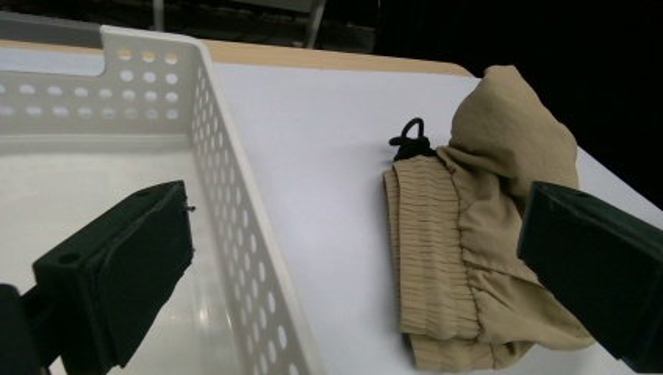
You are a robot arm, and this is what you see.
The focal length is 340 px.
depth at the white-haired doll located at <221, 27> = Not in frame.
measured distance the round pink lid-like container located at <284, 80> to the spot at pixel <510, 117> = No round pink lid-like container visible.
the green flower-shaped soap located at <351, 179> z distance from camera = Not in this picture.
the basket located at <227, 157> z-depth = 191 mm.
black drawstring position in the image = <408, 139>
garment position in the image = <477, 235>
